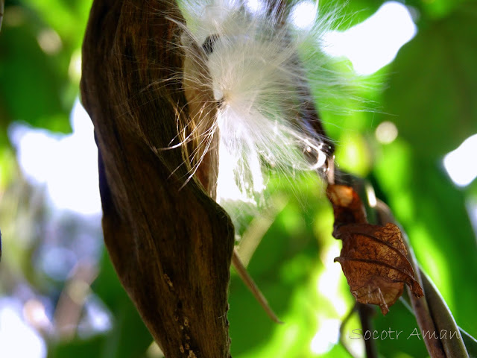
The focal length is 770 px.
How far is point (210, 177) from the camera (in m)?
0.144
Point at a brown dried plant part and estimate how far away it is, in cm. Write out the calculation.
Position in the image: (370, 252)
Opposite edges: (333, 185), (396, 300)
Span in the image = √((396 − 333)² + (300 − 185)²) = 131 px
Actual span ≈ 2.2 cm
Depth = focal length × actual span / span in the image = 770 × 2.2 / 131 = 12.9 cm
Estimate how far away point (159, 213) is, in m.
0.135
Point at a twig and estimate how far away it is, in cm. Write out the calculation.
Position in the image: (253, 286)
Opposite edges: (232, 255), (280, 323)
Span in the image = √((280 − 232)² + (323 − 255)²) = 83 px
Actual span ≈ 1.6 cm
Depth = focal length × actual span / span in the image = 770 × 1.6 / 83 = 14.8 cm
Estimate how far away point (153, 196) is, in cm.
13.5
